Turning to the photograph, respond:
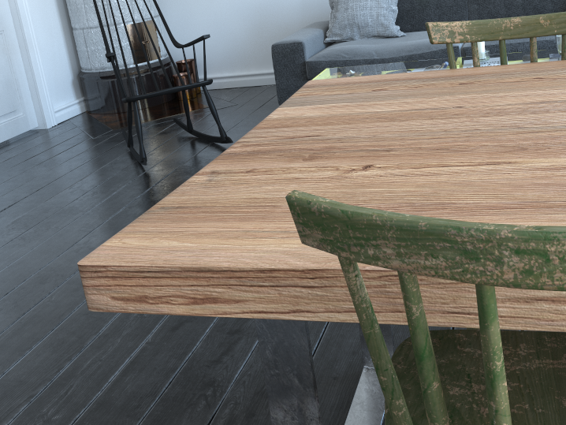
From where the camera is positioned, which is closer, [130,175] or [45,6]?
[130,175]

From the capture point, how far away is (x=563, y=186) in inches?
32.8

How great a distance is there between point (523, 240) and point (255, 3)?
17.2 feet

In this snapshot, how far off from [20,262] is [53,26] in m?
3.12

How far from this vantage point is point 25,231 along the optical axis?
311 cm

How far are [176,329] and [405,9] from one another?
335 centimetres

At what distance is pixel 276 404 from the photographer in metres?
1.12

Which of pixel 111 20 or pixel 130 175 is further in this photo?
pixel 111 20

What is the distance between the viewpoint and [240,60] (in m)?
5.69

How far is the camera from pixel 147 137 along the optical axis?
4504mm

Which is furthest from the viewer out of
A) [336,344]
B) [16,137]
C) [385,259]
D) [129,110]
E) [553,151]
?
[16,137]

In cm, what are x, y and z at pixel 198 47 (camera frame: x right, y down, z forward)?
(-71, -139, 576)

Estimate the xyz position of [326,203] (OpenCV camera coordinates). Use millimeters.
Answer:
(37, -8, 584)

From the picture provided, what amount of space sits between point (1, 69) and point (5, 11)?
1.42ft

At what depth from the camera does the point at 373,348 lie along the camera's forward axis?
66 centimetres

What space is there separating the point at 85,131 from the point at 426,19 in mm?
2535

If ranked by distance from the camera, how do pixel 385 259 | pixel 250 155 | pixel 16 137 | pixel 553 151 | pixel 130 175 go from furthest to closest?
pixel 16 137 > pixel 130 175 > pixel 250 155 > pixel 553 151 > pixel 385 259

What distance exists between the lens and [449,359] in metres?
1.01

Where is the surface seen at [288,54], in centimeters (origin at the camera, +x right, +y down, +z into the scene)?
(4, -100, 434)

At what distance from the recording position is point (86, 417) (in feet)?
5.77

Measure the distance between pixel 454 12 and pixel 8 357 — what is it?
145 inches

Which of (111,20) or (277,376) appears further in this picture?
(111,20)

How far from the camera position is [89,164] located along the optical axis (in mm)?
4057
